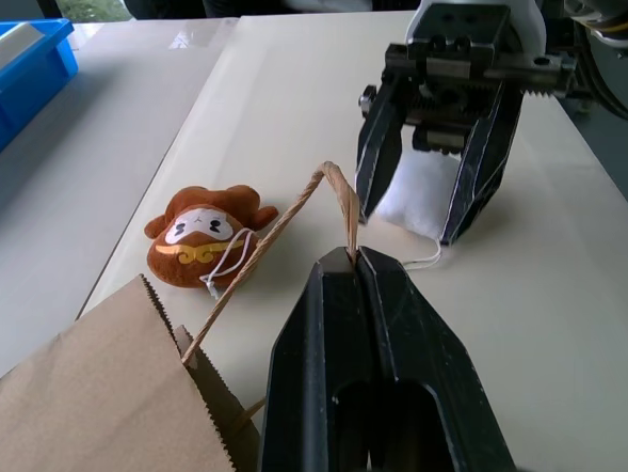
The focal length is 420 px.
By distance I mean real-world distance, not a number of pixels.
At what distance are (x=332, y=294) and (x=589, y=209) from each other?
298 millimetres

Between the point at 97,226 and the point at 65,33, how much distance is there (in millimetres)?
293

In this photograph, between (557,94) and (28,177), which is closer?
(557,94)

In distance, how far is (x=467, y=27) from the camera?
179 millimetres

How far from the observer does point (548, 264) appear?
26.2 cm

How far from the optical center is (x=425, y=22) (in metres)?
0.187

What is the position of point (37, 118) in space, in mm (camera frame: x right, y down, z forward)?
(-295, -126, 451)

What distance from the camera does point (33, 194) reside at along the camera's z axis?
0.357 m

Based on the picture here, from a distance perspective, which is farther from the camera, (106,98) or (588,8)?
(106,98)

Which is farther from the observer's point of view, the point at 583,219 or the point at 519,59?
the point at 583,219

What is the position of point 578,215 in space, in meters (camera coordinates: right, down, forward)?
(0.186, -0.015, 0.294)

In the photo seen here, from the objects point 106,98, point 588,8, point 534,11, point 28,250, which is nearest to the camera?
point 534,11

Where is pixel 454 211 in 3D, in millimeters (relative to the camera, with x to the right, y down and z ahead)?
(63, -11, 189)

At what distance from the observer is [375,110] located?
0.659 ft

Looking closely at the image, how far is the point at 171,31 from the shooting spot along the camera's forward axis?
621 millimetres

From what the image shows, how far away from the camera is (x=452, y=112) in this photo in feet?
0.677

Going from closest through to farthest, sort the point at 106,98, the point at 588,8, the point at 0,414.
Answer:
the point at 0,414, the point at 588,8, the point at 106,98

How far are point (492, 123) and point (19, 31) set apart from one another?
492 mm

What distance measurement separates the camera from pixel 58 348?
0.176m

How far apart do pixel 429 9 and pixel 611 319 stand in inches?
7.65

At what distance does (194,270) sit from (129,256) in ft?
0.257

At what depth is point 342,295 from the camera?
72 millimetres

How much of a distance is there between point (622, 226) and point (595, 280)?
0.059m
